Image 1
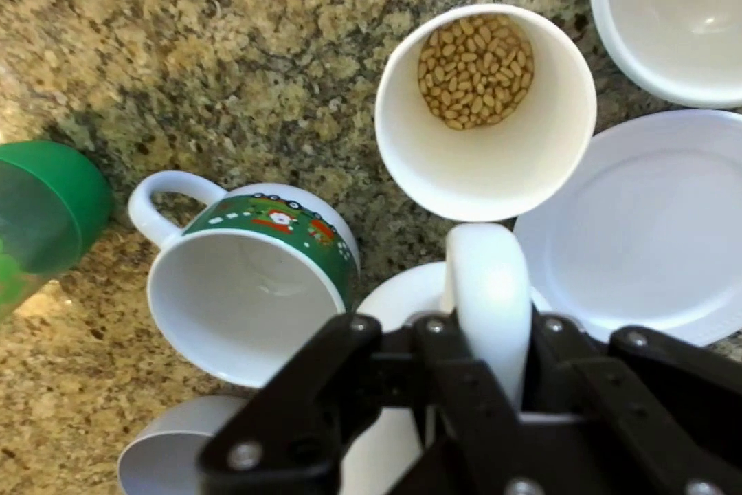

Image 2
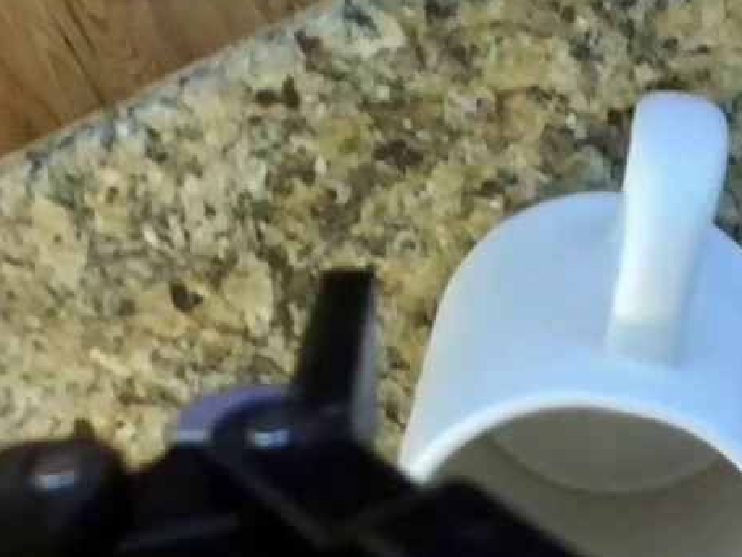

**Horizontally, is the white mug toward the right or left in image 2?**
right

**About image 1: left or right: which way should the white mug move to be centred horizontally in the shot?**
right

